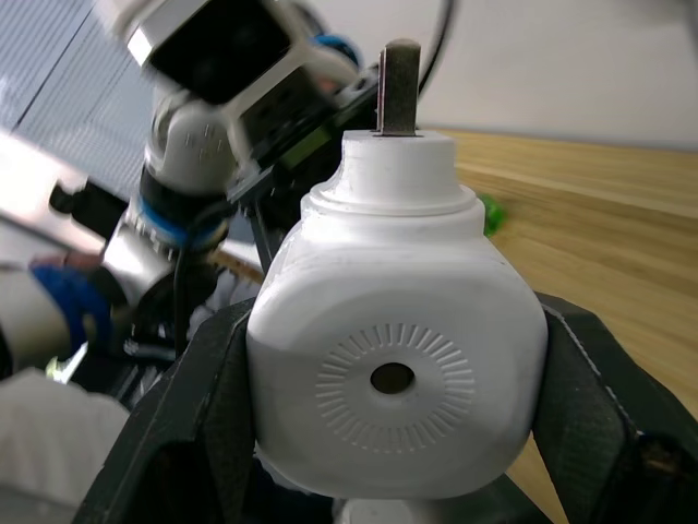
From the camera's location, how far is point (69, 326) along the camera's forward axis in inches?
11.17

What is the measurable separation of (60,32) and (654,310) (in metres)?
1.291

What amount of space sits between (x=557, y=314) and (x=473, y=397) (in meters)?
0.023

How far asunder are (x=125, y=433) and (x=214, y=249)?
0.879ft

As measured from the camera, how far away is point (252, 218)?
0.169 metres

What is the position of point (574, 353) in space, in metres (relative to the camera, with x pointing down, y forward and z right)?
(0.016, 0.073, 0.039)

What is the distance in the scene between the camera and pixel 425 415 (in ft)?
0.274

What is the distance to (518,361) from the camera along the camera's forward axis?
0.255ft

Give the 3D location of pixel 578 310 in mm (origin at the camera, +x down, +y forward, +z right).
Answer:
(10, 82, 45)

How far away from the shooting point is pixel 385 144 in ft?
0.242

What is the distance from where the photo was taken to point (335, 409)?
83 mm

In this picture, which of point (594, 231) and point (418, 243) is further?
point (594, 231)

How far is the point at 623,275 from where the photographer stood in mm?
343

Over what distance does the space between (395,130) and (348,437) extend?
0.062 m

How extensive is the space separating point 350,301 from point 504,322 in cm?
2.8

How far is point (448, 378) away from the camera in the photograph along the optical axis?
0.080 m

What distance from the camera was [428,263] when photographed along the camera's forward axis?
0.073 m

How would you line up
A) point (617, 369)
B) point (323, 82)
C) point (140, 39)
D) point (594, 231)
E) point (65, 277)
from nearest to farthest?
point (617, 369), point (140, 39), point (323, 82), point (65, 277), point (594, 231)

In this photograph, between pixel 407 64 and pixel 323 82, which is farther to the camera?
pixel 323 82

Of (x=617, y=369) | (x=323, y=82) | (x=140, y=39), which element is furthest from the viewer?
(x=323, y=82)

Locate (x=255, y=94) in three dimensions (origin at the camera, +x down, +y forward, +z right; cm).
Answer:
(-5.8, 14.8, -3.2)

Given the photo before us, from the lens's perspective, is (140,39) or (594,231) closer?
(140,39)

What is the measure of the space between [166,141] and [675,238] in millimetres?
375
